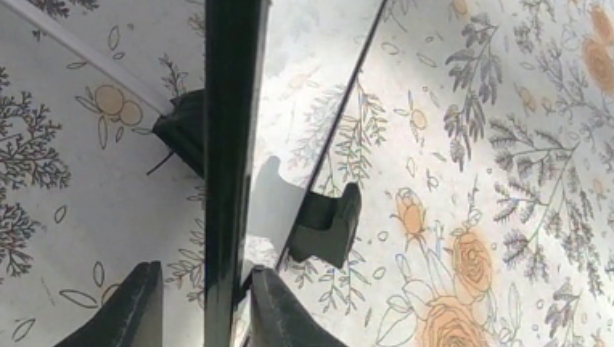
Which is more close to camera, pixel [233, 169] or pixel [495, 269]? -> pixel [233, 169]
How far does the camera sit from pixel [508, 2], in centimeters? Just the number. -> 40.8
Compute the norm of the vector from pixel [413, 217] to pixel [426, 32]. Measure in centimeters. Just the number. -> 10.1
What's the depth to pixel [122, 66], in centimeters? Just the number. -> 21.2
Tell me the distance from the viewpoint to pixel [426, 32]. Measure in centimeters. Just the number. -> 33.9
Which one is closer up, pixel [413, 217] or pixel [593, 261]? -> pixel [413, 217]
